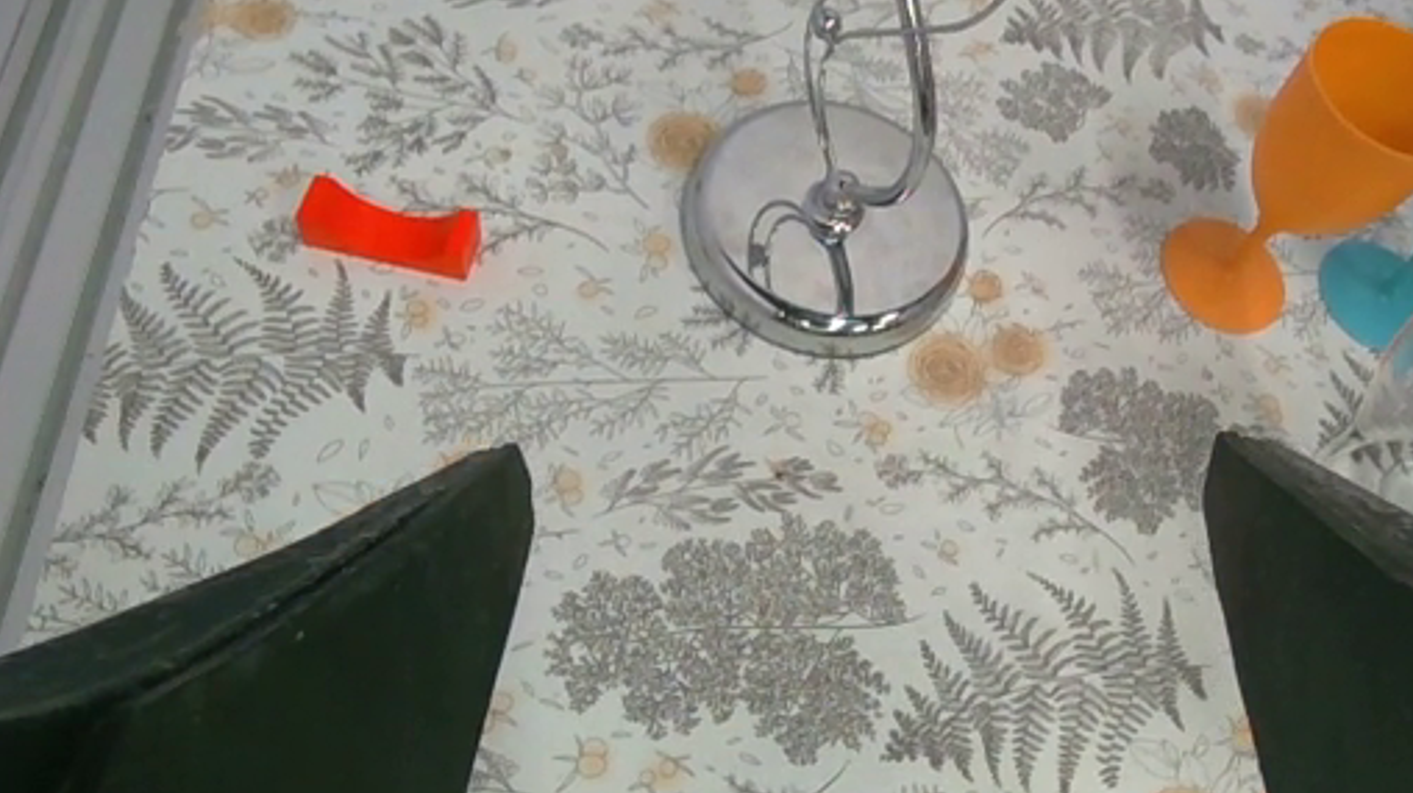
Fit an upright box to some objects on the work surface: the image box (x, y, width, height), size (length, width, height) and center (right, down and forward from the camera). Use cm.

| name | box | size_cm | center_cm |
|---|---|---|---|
| red plastic piece | [298, 175, 183, 106] | [7.7, 2.6, 2.3] | [-14.3, -7.5, 57.7] |

